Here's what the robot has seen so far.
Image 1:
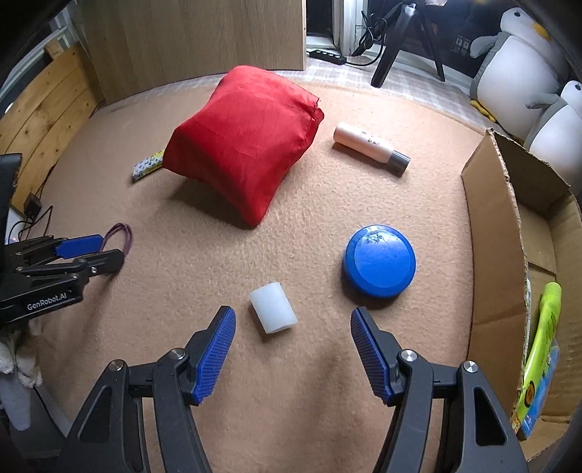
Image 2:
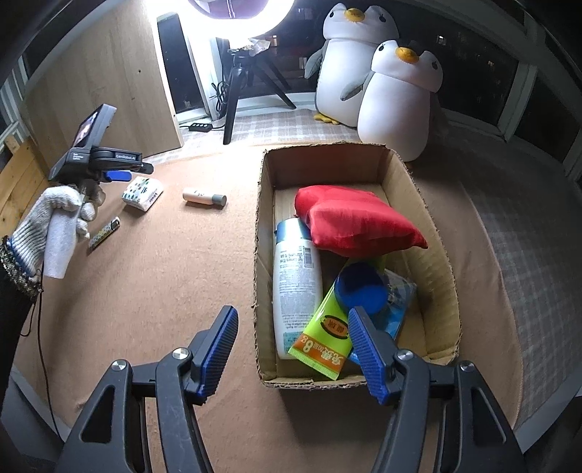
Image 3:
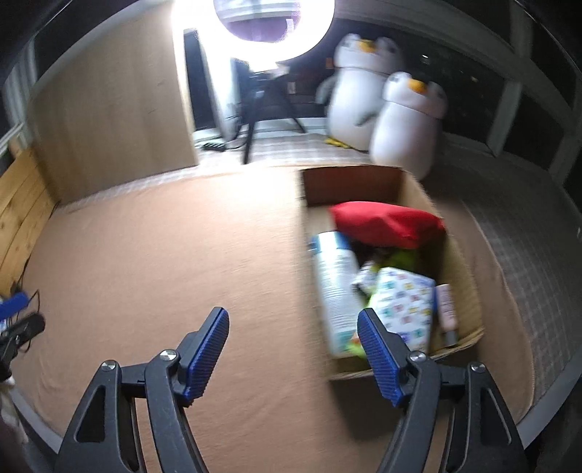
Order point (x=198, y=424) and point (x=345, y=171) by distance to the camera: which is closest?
point (x=198, y=424)
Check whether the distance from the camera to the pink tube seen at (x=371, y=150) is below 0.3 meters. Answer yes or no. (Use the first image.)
Yes
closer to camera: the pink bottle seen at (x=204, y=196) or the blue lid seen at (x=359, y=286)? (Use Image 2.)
blue lid
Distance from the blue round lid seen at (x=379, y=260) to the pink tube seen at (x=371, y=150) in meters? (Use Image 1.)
0.102
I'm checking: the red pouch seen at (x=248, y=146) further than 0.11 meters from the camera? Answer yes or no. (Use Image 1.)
Yes
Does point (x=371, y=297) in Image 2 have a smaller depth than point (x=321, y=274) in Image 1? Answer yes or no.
No
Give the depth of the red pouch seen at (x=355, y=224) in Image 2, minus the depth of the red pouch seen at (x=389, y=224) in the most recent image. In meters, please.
-0.030
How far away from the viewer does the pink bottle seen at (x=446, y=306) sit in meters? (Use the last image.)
0.205
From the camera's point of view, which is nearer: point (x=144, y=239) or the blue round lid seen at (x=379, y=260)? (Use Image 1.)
blue round lid seen at (x=379, y=260)
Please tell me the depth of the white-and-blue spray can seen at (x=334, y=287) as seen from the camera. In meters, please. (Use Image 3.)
0.222
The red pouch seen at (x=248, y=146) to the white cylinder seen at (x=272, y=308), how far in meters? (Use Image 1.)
0.111
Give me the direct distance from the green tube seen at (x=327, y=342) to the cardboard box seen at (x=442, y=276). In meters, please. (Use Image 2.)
0.123
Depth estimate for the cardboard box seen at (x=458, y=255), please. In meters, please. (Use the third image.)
0.205
